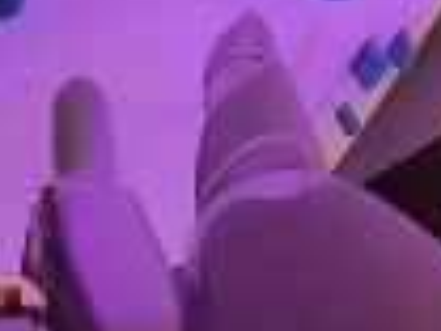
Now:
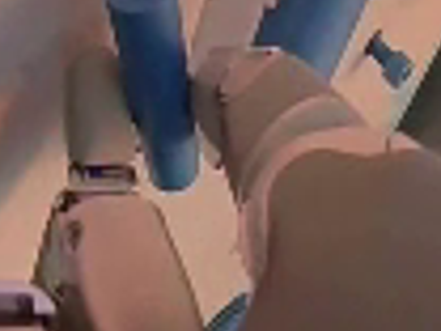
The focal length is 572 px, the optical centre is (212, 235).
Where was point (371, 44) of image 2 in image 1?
out of view
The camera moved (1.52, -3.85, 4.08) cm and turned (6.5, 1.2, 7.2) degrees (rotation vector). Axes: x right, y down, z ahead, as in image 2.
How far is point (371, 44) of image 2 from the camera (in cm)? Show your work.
Match in image 1: out of view, so can't triangulate
Depth by eye ≈ 23.6 cm
